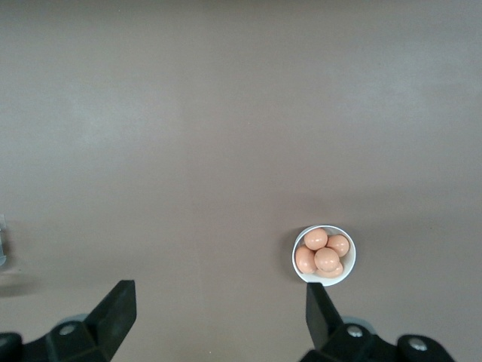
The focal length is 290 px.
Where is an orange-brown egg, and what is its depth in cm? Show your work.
Position in the image: (327, 259)
Endpoints: (315, 254), (337, 265)
Apparent size = √((337 − 315)² + (265 − 254)²) = 25 px
True size ≈ 4.3 cm
Depth = focal length × true size / apparent size = 290 × 4.3 / 25 = 49.9 cm
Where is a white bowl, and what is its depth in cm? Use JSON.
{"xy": [347, 260], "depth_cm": 54.7}
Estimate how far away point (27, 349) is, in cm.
10.3
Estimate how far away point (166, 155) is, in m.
0.56
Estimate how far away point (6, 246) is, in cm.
58.5
